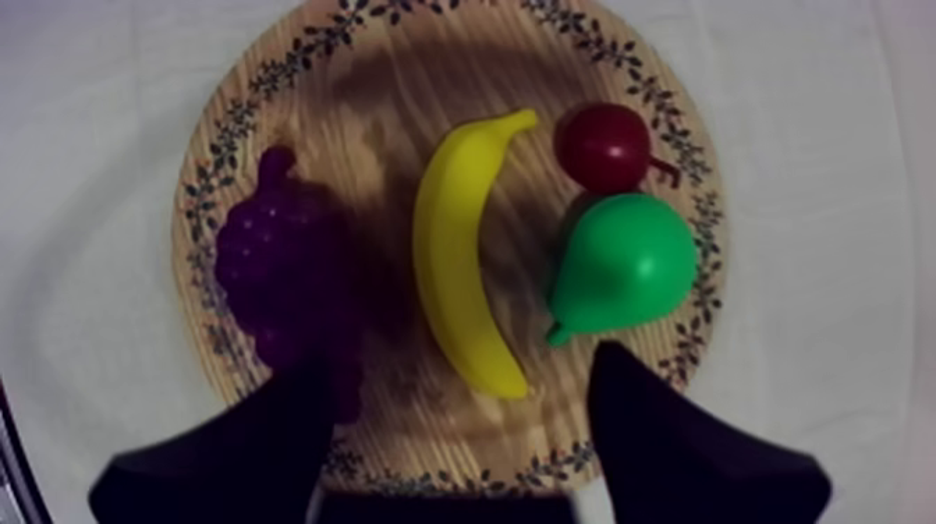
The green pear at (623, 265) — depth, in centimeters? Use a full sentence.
Seen from the camera, the green pear at (623, 265) lies at a depth of 24.2 cm.
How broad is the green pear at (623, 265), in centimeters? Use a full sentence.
A grasp on the green pear at (623, 265) requires a jaw opening of about 7.0 cm.
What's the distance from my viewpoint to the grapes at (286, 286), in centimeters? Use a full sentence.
The camera sees the grapes at (286, 286) at a depth of 21.9 cm.
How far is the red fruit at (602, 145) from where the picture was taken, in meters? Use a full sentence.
In camera coordinates, the red fruit at (602, 145) has a depth of 0.248 m.
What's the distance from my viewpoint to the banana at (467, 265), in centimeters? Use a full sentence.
The depth of the banana at (467, 265) is 24.8 cm.
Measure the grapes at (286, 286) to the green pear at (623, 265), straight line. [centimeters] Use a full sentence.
The vector from the grapes at (286, 286) to the green pear at (623, 265) has a length of 14.9 cm.
